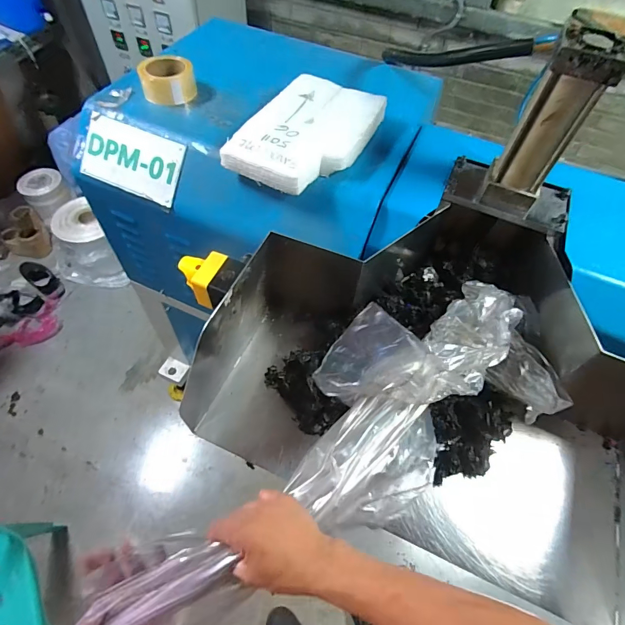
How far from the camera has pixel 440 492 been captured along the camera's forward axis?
2.17m

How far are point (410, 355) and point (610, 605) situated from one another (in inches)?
19.59

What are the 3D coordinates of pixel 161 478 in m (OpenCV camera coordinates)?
(-0.592, 0.651, 1.515)

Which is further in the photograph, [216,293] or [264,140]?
[264,140]

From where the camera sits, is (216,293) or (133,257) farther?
(133,257)

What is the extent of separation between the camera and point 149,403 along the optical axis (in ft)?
5.46

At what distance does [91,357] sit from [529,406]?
180.0 centimetres

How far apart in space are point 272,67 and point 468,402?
863 millimetres

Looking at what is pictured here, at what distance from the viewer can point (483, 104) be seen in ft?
6.18

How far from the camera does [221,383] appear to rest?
0.74m

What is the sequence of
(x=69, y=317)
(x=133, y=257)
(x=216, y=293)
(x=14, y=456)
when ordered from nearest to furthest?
(x=216, y=293) < (x=133, y=257) < (x=14, y=456) < (x=69, y=317)

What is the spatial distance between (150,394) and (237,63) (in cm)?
132.8

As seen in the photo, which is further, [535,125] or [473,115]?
[473,115]

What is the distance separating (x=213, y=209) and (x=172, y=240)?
0.557 feet

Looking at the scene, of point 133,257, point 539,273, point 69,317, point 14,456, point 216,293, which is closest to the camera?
point 216,293

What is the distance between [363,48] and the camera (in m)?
1.89

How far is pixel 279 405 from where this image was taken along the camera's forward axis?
0.74 m

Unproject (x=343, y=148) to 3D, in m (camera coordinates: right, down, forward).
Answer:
(0.057, -0.301, 0.706)

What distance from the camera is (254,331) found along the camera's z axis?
0.80 meters

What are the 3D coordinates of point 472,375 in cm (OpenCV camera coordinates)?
(26.6, 10.4, 64.4)

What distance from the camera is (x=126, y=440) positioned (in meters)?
1.59

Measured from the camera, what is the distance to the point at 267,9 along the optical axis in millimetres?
1841

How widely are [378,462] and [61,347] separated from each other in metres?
1.76
